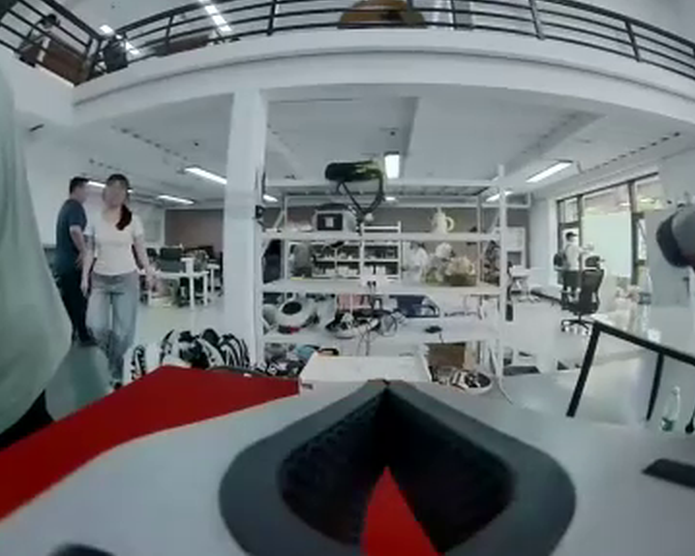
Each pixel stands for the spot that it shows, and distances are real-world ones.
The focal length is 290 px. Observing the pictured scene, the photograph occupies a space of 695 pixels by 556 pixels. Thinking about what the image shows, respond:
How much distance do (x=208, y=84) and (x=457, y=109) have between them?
256.0cm

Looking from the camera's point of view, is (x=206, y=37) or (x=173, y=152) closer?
(x=206, y=37)

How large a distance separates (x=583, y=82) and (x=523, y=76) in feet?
2.041

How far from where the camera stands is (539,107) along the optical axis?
247.2 cm

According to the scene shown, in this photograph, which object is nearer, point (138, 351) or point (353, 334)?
point (138, 351)

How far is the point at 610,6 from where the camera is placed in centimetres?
180.4

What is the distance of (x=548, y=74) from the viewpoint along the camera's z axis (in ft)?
5.826

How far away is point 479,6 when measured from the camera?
6.678ft

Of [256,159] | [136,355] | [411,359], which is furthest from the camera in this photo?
[256,159]

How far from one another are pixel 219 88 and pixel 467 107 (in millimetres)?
2519

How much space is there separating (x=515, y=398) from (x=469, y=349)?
804mm

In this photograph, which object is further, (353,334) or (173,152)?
(173,152)

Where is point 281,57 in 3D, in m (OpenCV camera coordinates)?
(-0.616, -1.859, 2.081)

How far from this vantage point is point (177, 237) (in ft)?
23.483

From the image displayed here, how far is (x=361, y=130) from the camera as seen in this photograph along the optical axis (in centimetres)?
363.8

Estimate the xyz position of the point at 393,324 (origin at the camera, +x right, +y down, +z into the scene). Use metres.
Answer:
(0.384, 0.395, 2.437)

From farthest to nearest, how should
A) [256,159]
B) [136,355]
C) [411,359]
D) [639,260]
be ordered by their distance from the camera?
[639,260] > [256,159] > [136,355] > [411,359]

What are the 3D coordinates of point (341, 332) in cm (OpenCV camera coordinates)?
(-4.8, 42.5, 229.7)

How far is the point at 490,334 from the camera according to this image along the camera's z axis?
2.225 m

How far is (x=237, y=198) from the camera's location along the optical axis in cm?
228.0

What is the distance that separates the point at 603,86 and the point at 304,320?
11.381ft

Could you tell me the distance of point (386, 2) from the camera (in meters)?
2.074

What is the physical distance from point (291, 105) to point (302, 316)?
7.602 ft
